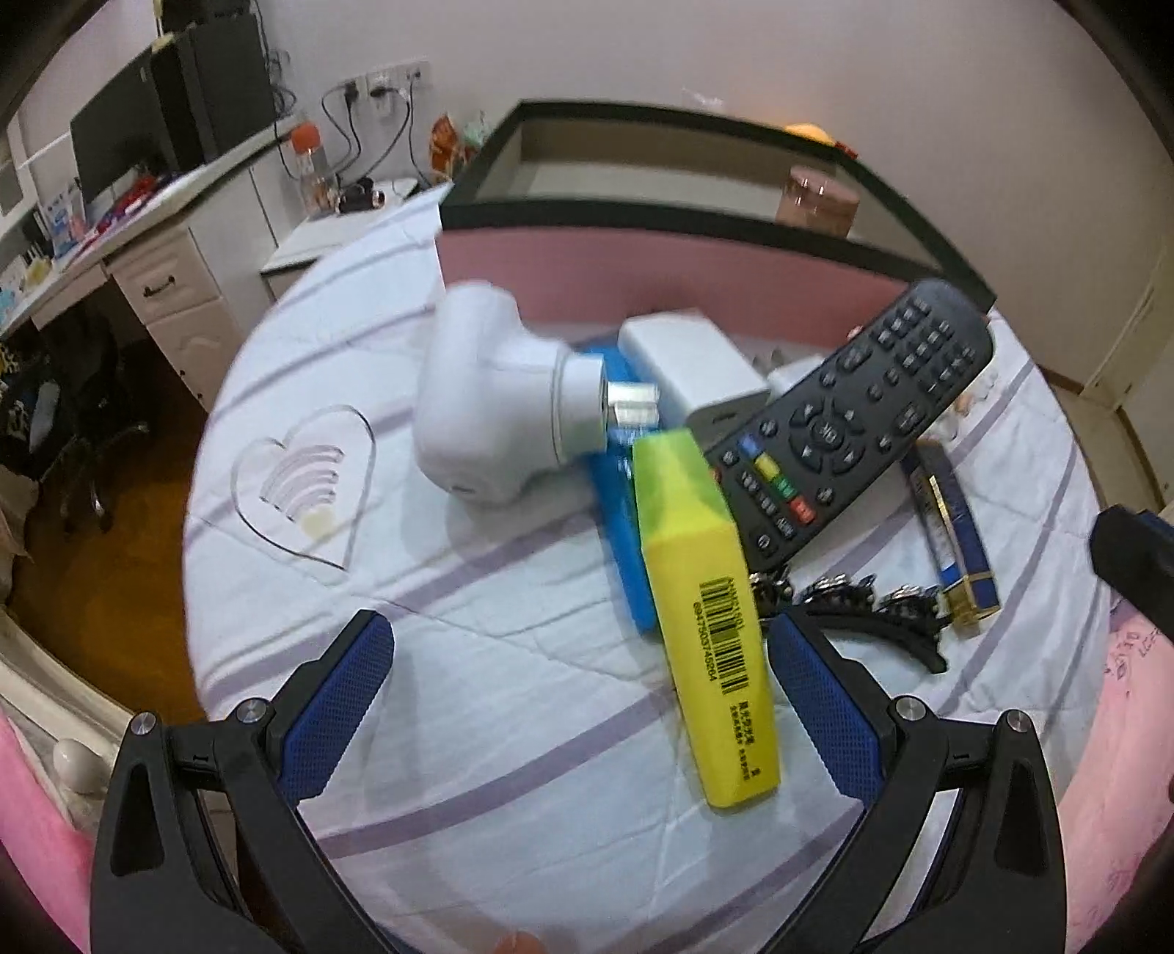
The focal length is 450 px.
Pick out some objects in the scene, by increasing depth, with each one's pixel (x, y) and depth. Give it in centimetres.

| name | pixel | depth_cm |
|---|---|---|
| blue plastic object | [841, 735] | 6.6 |
| blue plastic object | [318, 739] | 6.7 |
| yellow highlighter | [691, 550] | 10.7 |
| black hair clip | [908, 618] | 11.3 |
| white plastic device | [500, 405] | 11.4 |
| black remote control | [789, 469] | 12.8 |
| blue plastic object | [610, 470] | 13.2 |
| white power adapter | [706, 384] | 14.8 |
| pink box | [592, 213] | 14.9 |
| white plastic device | [781, 379] | 15.8 |
| clear plastic bottle | [318, 183] | 78.7 |

